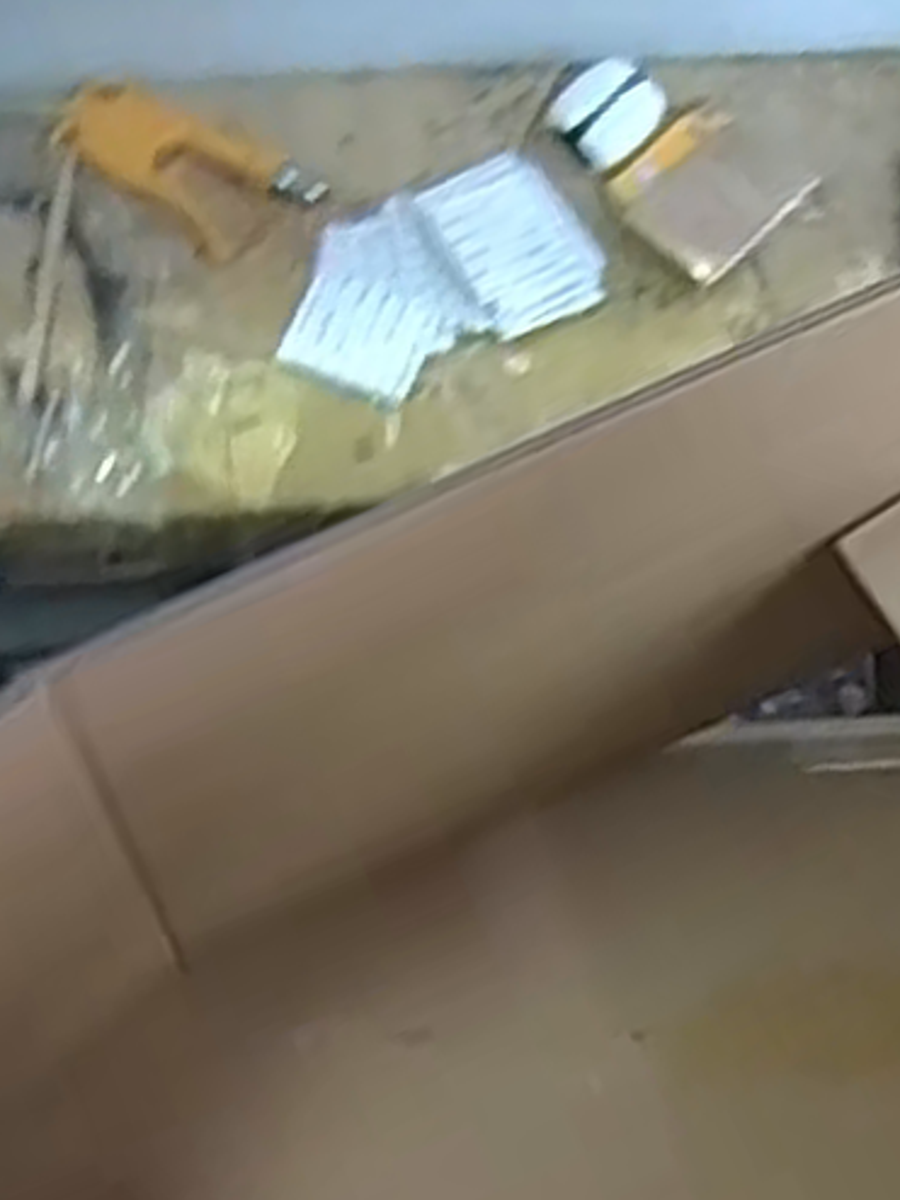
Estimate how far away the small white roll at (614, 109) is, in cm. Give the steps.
Edges: (643, 71), (572, 149)
Physical span ≈ 5.5 cm
Span in pixels = √((643 - 572)² + (149 - 71)²) = 105 px
Focal length ≈ 1690 px
Depth = focal length × physical span / span in pixels = 1690 × 5.5 / 105 = 88.5 cm
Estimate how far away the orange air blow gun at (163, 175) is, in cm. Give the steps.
Edges: (78, 90), (270, 224)
Physical span ≈ 12.3 cm
Span in pixels = √((270 - 78)² + (224 - 90)²) = 234 px
Depth = focal length × physical span / span in pixels = 1690 × 12.3 / 234 = 88.8 cm
